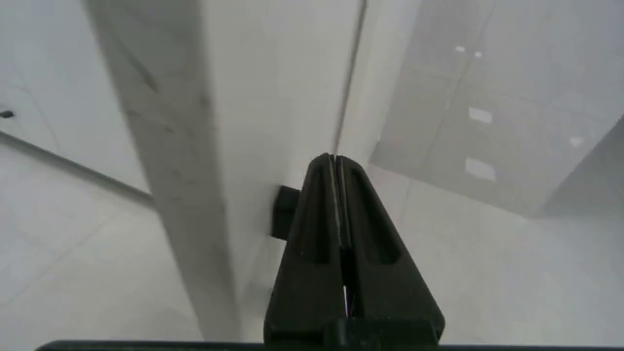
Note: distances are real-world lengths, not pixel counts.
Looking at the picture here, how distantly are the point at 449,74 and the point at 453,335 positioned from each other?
716mm

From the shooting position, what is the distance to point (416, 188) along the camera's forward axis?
1169mm

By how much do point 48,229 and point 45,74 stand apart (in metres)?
0.47

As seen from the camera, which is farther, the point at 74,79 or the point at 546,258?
the point at 546,258

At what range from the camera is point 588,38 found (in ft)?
2.47

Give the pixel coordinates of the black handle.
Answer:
[284, 212]

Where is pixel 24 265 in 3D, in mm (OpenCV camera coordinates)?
(-751, 240, 821)

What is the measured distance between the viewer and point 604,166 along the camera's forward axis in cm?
143.9

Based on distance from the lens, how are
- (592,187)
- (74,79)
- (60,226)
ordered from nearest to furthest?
1. (74,79)
2. (60,226)
3. (592,187)

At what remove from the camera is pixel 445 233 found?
1042 millimetres

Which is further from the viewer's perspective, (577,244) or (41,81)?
(577,244)

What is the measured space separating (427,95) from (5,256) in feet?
4.20

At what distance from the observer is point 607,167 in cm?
143.6

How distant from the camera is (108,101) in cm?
66.5

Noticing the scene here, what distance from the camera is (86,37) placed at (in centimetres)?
57.4

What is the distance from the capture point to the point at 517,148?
3.213 ft

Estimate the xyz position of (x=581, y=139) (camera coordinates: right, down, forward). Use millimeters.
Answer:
(767, -98, 893)

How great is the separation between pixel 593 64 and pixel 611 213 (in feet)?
2.46
